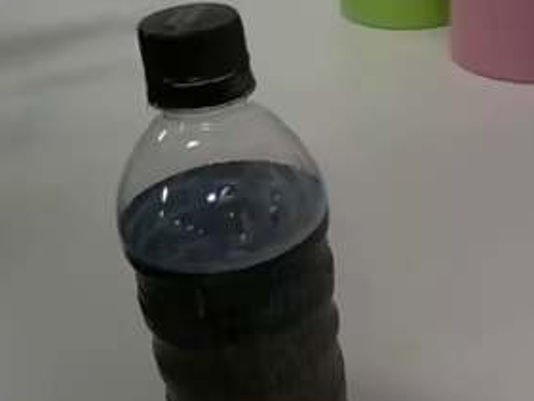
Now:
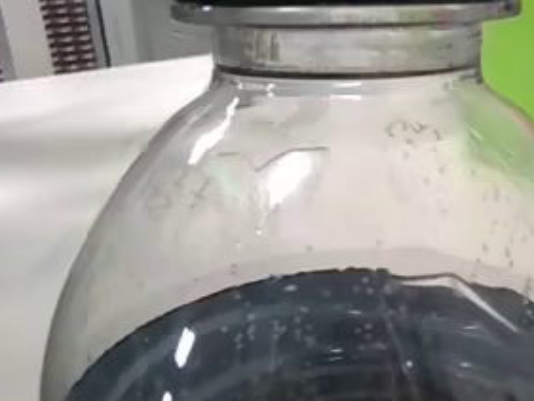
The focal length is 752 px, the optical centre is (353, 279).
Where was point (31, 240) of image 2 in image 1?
[0, 123]
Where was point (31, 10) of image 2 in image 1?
out of view
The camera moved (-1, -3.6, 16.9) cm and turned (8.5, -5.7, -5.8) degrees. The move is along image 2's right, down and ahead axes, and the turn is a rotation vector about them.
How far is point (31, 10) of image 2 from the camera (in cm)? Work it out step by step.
In image 1: out of view, so can't triangulate
Depth: about 141.3 cm
